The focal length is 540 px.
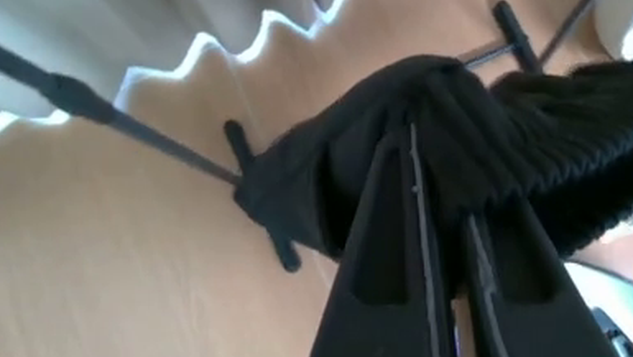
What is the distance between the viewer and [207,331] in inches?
51.34

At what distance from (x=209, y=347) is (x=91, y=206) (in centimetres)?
45.8

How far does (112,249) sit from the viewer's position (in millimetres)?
1377

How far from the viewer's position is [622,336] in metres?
0.965

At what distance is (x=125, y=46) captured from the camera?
1197mm

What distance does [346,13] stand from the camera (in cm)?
135.3

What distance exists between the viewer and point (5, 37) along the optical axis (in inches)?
41.04

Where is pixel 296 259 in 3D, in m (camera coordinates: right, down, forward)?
(-0.041, 0.190, 1.290)

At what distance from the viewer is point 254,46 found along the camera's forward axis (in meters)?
1.374

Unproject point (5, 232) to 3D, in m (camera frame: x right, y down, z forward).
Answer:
(-0.754, 0.132, 1.433)

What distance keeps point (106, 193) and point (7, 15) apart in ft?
1.709

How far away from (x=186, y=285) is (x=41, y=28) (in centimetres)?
63.0

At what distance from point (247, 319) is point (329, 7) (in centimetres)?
77.6

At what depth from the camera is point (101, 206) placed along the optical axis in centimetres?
140.1

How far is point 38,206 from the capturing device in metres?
1.430

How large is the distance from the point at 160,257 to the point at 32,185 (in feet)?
1.266

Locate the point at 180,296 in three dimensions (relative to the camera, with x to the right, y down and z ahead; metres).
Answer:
(-0.315, 0.279, 1.328)

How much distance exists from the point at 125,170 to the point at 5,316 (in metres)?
0.441
